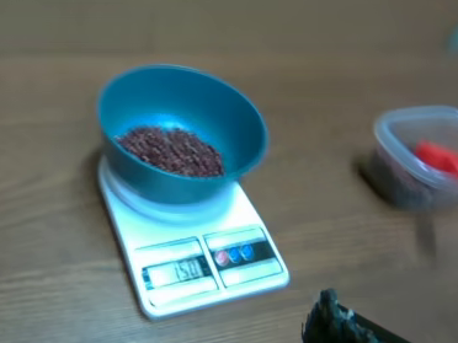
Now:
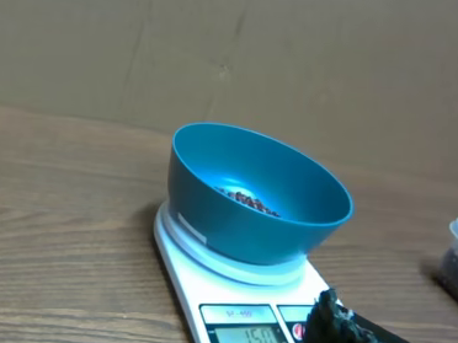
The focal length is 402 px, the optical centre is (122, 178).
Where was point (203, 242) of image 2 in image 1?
[137, 193]
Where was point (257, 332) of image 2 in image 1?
[184, 263]
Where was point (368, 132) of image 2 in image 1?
[323, 16]
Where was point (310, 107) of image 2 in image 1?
[260, 2]
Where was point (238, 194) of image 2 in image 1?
[174, 129]
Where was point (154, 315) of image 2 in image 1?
[100, 261]
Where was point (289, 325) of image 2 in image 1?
[213, 252]
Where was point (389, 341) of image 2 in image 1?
on the gripper
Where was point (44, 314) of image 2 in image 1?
[7, 279]
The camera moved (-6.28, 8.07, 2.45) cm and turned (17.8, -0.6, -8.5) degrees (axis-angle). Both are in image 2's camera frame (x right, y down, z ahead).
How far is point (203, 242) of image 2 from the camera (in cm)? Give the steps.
In image 1: (137, 193)
Lens distortion: small
Without the rotation = (137, 193) rotated by (-17.8, 0.6, 8.5) degrees = (130, 326)
Shift in y = 326 − 242 = 84 px
Pixels from centre = 326 − 178 = 148 px
Depth = (focal length × move down − pixels from centre × move ahead) / shift = (402 × 8.07 − 148 × 2.45) / 84 = (3244.14 − 362.6) / 84 = 2881.54 / 84 = 34.3 cm
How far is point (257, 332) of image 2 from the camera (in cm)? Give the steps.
In image 1: (184, 263)
Lens distortion: small
Without the rotation = (184, 263) rotated by (-17.8, 0.6, 8.5) degrees = (172, 418)
Shift in y = 418 − 332 = 86 px
Pixels from centre = 418 − 178 = 240 px
Depth = (focal length × move down − pixels from centre × move ahead) / shift = (402 × 8.07 − 240 × 2.45) / 86 = (3244.14 − 588) / 86 = 2656.14 / 86 = 30.9 cm
